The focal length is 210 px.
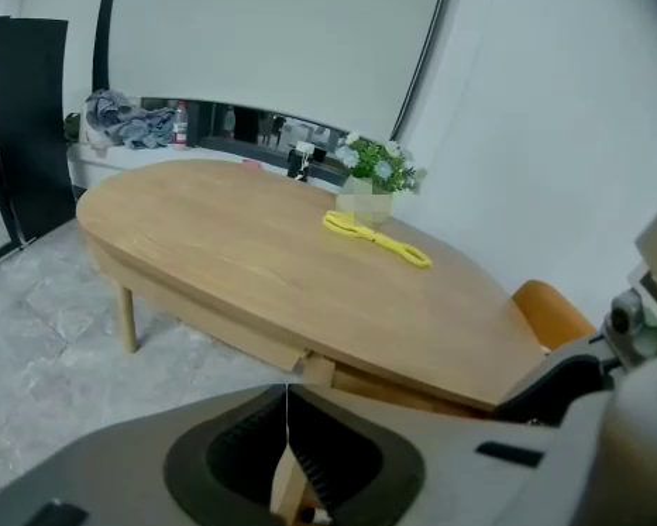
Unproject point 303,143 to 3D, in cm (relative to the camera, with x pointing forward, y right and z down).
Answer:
(73.8, -7.8, -44.7)

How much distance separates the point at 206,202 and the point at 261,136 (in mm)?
966

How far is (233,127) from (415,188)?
1.120m

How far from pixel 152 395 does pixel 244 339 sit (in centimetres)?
42.8

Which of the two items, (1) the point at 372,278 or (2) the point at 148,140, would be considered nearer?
(1) the point at 372,278

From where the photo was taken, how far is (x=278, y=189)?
1.558ft

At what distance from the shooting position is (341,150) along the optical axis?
1.438 feet

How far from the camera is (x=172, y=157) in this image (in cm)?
70.4

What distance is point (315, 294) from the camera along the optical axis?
9.11 inches

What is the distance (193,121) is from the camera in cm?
79.4

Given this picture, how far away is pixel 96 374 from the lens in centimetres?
31.0

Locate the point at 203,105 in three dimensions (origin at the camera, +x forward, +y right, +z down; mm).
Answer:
(788, -559, -785)

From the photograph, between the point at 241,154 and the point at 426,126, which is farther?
the point at 241,154

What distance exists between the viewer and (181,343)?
1.662ft

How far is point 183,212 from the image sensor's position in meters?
0.268

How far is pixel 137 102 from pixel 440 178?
150.3 centimetres

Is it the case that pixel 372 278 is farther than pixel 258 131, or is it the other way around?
pixel 258 131

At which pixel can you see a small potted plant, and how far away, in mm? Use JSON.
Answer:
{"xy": [372, 184], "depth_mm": 456}
